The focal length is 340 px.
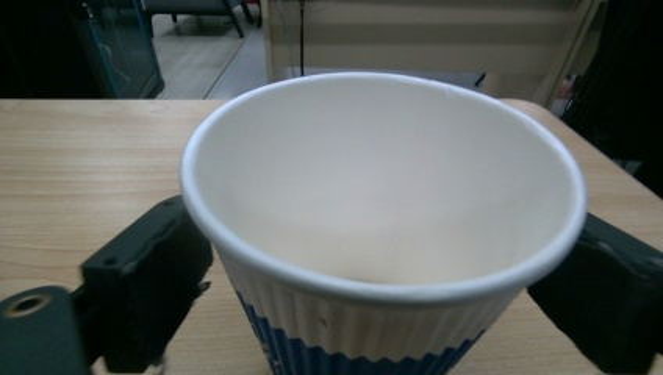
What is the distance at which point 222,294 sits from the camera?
0.146m

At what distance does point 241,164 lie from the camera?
0.080m

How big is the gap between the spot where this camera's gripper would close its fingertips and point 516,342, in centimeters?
8.6

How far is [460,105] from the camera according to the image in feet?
0.309

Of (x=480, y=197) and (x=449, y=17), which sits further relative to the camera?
(x=449, y=17)

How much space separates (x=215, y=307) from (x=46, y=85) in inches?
52.87

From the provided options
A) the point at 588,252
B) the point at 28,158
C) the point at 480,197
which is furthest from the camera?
the point at 28,158

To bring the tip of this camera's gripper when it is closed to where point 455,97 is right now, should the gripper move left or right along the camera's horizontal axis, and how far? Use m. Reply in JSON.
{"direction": "right", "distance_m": 0.026}

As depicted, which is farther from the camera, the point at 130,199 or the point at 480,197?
the point at 130,199

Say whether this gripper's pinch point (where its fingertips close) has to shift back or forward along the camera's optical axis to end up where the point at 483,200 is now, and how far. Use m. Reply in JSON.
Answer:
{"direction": "back", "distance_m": 0.028}

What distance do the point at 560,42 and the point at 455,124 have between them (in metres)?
1.591

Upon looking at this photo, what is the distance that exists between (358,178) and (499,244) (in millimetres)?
44

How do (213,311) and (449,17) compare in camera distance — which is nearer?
(213,311)

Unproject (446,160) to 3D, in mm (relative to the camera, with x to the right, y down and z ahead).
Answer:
(31, -7, 92)

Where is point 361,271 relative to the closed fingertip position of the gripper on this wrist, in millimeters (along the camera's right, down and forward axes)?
(3, 25, 16)

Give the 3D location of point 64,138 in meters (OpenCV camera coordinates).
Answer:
(-0.194, -0.036, 0.247)

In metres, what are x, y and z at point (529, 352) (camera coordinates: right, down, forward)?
(0.076, 0.063, 0.129)

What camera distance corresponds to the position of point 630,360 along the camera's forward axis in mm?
61

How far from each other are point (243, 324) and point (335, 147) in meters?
0.084

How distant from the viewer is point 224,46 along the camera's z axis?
267.2 centimetres

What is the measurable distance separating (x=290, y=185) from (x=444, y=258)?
5.0 cm

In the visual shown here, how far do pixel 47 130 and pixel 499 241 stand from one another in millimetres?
315

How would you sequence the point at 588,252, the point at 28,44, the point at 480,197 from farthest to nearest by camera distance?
the point at 28,44
the point at 480,197
the point at 588,252

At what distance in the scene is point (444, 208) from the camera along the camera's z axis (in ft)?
0.317

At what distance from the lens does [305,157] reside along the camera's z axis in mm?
96

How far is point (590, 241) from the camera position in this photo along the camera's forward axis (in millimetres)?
64

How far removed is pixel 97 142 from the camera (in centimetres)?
24.3
